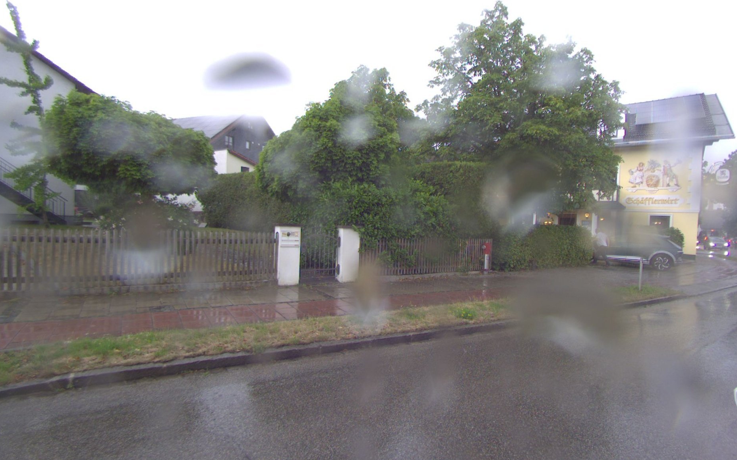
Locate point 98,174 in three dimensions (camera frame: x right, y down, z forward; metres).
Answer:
(-7.66, -1.53, 11.25)

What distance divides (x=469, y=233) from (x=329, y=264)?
4.79m

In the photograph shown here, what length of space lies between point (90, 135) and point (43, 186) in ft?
25.3

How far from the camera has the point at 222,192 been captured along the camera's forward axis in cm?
2209

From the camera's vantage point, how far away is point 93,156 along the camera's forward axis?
9.90 metres

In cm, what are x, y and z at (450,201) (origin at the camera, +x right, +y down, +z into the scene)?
(242, -80, 1148)

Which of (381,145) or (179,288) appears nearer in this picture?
(179,288)

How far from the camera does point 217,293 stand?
777cm

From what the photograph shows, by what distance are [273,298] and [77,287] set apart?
135 inches

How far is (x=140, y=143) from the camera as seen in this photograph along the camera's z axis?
33.0ft

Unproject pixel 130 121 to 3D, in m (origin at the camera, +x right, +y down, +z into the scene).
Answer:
(-5.99, -2.62, 9.97)

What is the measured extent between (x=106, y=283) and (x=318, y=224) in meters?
4.51

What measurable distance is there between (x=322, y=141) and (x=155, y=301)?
187 inches

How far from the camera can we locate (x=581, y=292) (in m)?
9.06

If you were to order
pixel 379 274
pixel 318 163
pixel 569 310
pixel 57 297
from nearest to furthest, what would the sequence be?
pixel 57 297 < pixel 569 310 < pixel 318 163 < pixel 379 274

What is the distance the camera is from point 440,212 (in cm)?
1127

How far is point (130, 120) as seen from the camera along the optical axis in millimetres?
9979

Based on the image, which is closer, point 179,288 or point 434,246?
point 179,288

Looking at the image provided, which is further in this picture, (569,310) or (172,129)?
(172,129)

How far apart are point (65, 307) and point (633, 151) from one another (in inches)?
1120

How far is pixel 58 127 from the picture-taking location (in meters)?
9.73

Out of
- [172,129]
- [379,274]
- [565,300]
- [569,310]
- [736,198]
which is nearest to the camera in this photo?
[569,310]

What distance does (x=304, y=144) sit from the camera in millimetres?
9322
